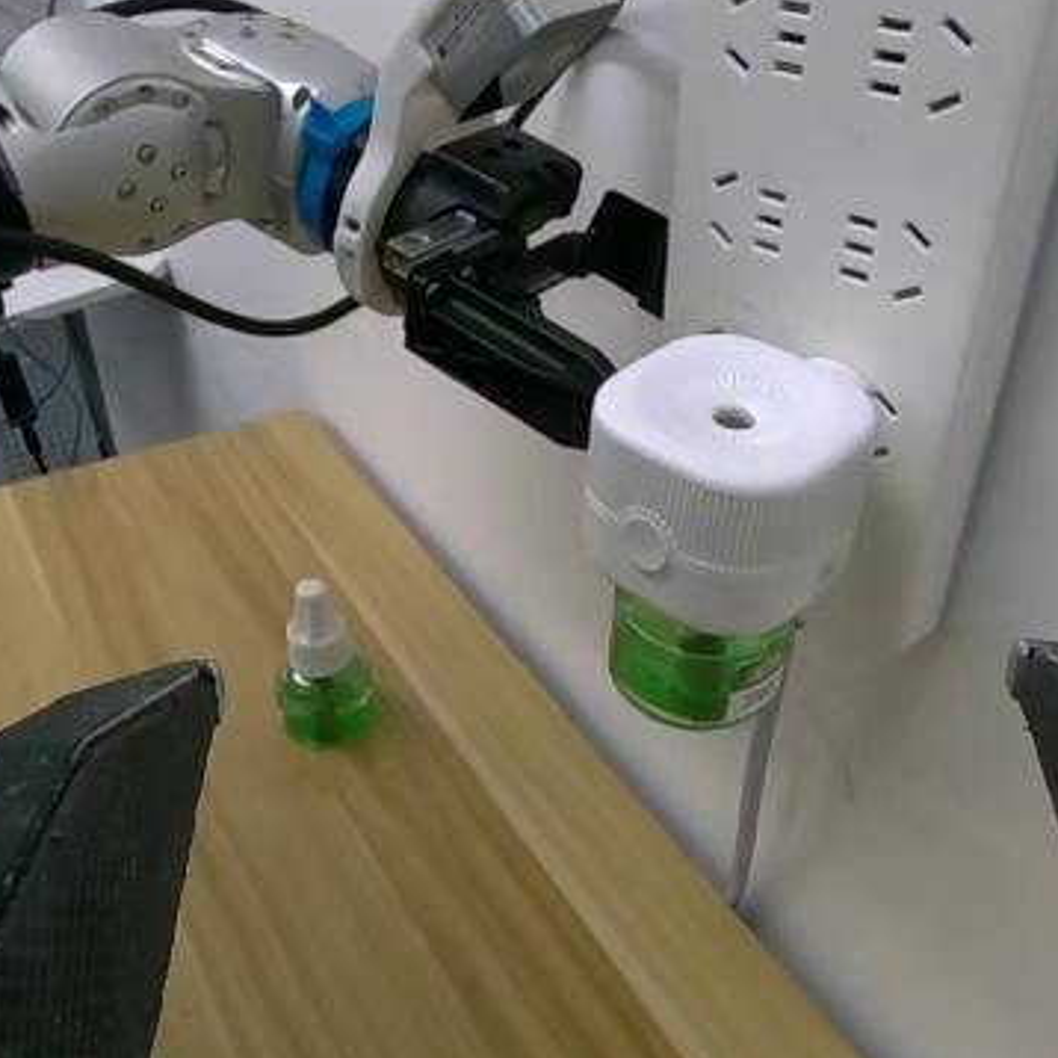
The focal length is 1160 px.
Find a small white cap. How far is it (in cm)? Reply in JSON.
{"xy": [317, 633], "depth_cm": 49.2}
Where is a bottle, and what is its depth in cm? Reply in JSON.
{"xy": [329, 698], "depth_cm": 51.1}
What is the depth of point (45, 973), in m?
0.066
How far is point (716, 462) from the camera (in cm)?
22.3
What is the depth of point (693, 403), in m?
0.238
